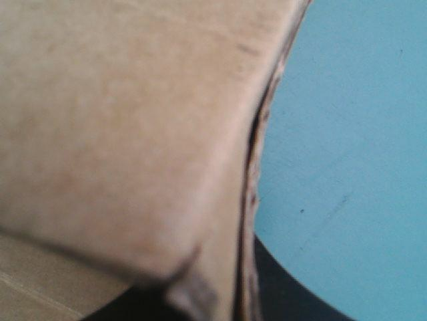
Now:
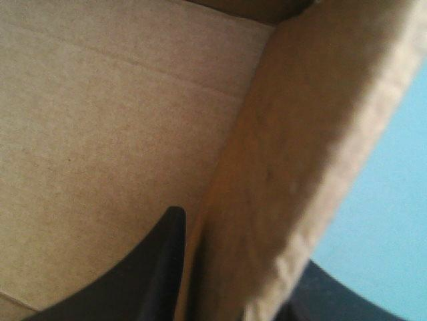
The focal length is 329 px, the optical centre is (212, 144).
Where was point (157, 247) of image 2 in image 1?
on the gripper
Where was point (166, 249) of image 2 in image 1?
on the gripper
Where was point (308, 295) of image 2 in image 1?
on the gripper
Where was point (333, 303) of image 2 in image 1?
on the gripper
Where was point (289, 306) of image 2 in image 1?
on the gripper
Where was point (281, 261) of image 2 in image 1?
moved
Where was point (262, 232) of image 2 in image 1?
on the gripper
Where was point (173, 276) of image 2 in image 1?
on the gripper
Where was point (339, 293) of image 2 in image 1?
on the gripper
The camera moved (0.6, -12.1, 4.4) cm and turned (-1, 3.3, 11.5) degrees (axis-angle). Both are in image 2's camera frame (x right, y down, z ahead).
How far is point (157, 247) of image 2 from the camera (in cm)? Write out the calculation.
Same point in image 1: it moves with the camera, so can't triangulate
Depth by eye ≈ 8.9 cm
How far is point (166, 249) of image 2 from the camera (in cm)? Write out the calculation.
Same point in image 1: it moves with the camera, so can't triangulate
Depth by eye ≈ 8.9 cm
